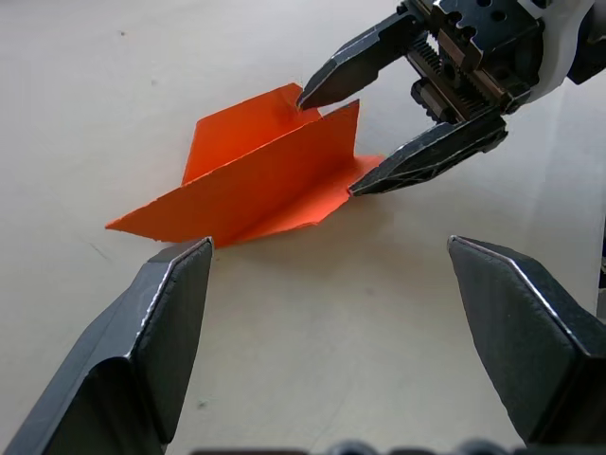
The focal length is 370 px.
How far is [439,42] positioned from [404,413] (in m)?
0.17

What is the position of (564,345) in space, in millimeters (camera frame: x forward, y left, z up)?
(60, -43, -19)

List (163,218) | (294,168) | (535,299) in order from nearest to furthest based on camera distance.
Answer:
(535,299)
(163,218)
(294,168)

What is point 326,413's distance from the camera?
0.484ft

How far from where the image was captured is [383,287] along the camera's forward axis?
18.5cm

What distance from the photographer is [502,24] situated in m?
0.16

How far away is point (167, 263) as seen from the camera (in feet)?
0.25

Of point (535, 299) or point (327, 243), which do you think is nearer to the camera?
point (535, 299)

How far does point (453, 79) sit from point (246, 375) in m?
0.17

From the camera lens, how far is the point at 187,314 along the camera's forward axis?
7.9 cm

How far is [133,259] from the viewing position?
163mm

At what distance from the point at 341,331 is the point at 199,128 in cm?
12.5

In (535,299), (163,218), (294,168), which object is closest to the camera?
(535,299)

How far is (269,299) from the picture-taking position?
0.17m

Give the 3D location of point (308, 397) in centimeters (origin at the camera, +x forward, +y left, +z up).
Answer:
(14.9, -0.2, -6.9)

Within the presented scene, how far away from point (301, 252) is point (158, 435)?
0.12 meters

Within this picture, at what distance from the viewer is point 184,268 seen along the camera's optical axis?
0.257ft

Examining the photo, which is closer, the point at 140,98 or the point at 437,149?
the point at 437,149

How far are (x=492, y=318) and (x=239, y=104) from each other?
0.17 m

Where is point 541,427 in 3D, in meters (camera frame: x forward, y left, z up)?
(0.066, -0.043, -0.036)

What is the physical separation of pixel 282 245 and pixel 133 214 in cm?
7.3

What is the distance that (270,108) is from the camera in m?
0.22

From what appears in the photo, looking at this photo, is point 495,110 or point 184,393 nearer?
point 184,393
